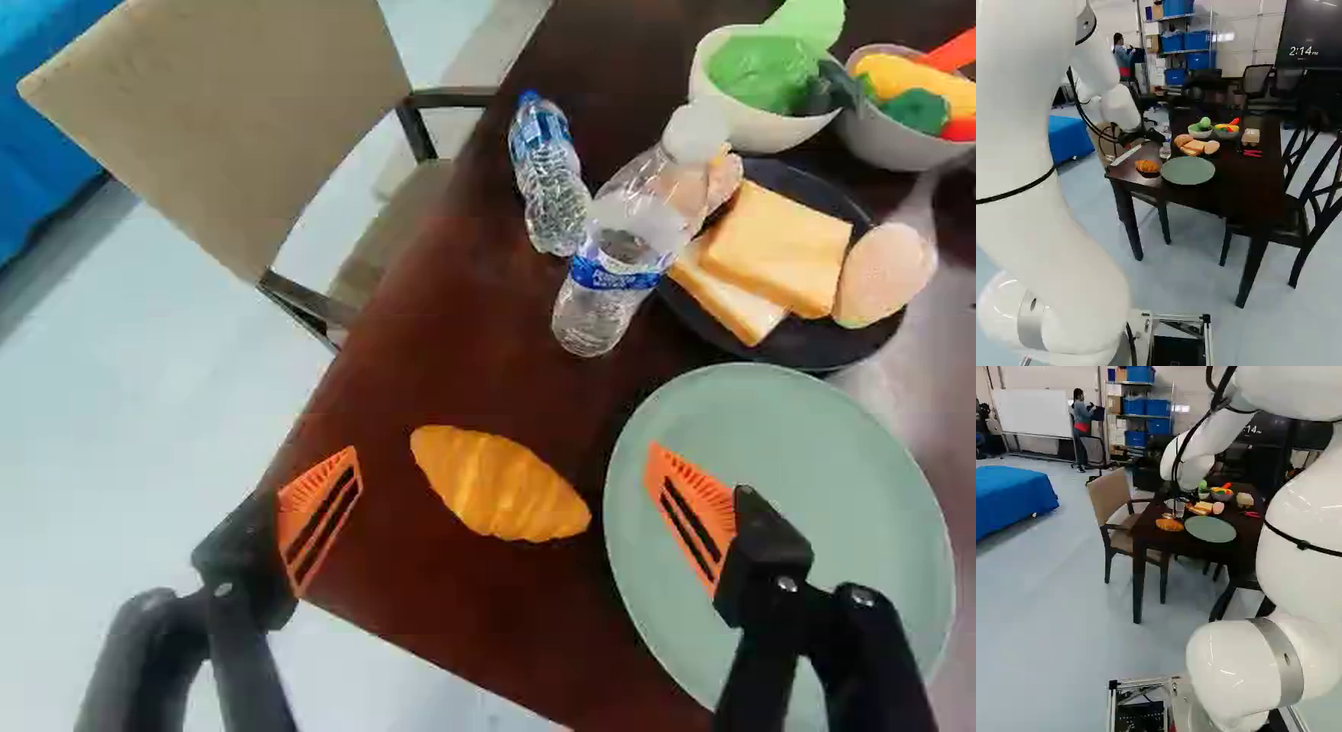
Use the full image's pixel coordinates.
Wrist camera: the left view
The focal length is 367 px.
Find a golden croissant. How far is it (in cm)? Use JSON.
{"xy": [502, 485], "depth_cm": 25.0}
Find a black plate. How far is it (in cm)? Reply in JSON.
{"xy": [816, 346], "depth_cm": 32.6}
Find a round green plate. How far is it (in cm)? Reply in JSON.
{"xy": [854, 458], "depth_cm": 29.1}
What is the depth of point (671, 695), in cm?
24.3
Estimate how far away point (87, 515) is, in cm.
98.9
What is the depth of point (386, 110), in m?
0.687
